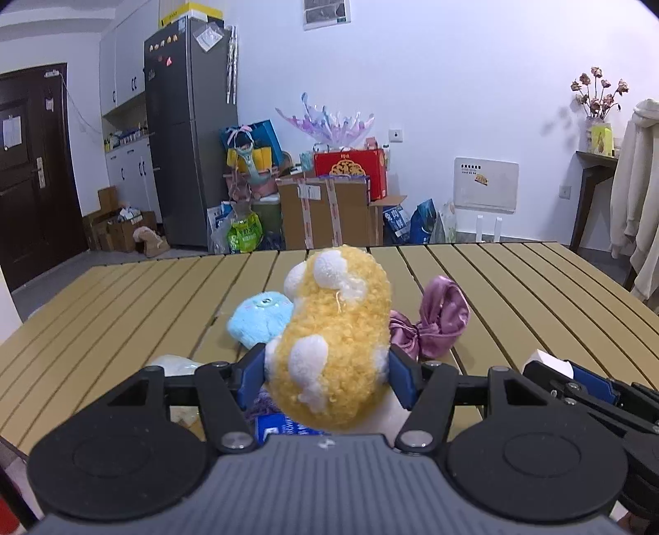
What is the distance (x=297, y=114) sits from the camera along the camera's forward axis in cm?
204.7

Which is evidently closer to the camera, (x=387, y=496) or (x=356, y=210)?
(x=387, y=496)

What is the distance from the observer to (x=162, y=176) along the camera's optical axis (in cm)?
204.8

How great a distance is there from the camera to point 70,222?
7.777 feet

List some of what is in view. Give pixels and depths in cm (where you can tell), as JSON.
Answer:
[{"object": "yellow plush toy", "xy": [334, 342], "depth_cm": 12.7}, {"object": "blue printed packet", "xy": [280, 426]}]

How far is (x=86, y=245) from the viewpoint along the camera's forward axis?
260.5cm

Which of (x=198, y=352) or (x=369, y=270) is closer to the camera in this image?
(x=369, y=270)

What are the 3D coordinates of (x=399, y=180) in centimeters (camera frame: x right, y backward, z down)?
(48.2, -198.3, -64.5)

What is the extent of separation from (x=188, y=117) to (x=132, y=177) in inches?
51.48

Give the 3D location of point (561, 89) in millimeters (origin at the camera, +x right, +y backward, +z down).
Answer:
(1505, -1274, -1196)

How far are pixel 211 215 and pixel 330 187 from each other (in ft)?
3.125

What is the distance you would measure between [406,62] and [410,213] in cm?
105.7

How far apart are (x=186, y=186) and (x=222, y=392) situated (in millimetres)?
2264

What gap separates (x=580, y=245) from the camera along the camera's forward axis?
1597 millimetres

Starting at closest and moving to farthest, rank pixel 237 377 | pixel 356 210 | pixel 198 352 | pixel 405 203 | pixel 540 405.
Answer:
pixel 540 405, pixel 237 377, pixel 198 352, pixel 356 210, pixel 405 203

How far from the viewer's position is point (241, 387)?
0.099 m

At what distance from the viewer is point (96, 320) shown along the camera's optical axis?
40.9 cm

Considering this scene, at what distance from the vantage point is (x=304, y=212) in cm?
165.6
